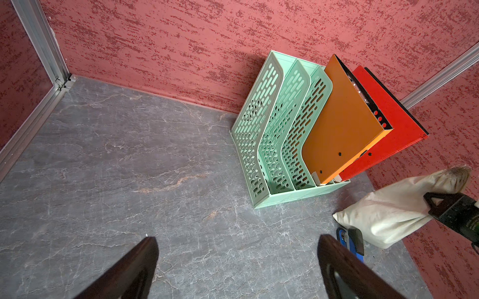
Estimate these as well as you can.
**The orange folder at <351, 125> — depth (cm)? Answer in a sentence.**
In this image, the depth of the orange folder at <351, 125> is roughly 36.2 cm.

**Is the orange folder at <351, 125> rightward of where the gripper currently is?**
yes

